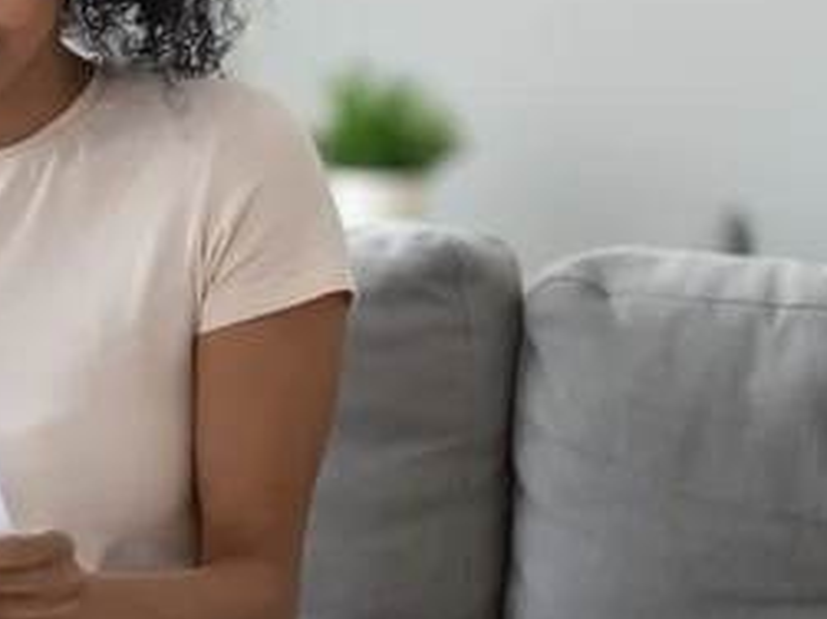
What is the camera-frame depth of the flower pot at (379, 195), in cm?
485.9
